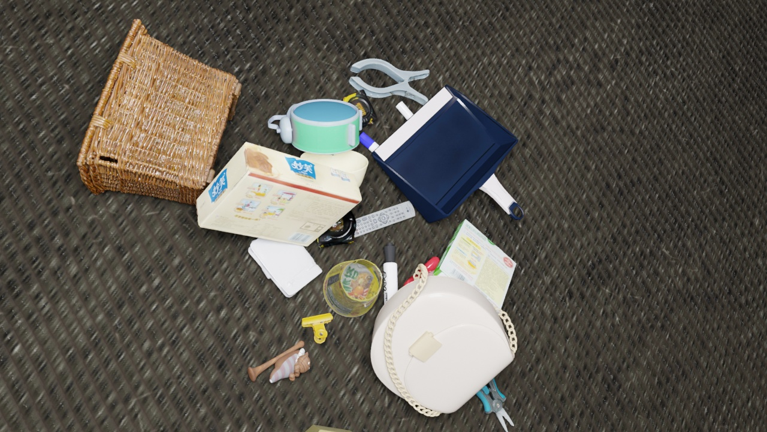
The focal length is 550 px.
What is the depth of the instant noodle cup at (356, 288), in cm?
92.1
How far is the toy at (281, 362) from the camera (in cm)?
89.1
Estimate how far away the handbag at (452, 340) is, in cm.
90.2
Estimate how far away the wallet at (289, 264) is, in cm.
94.2
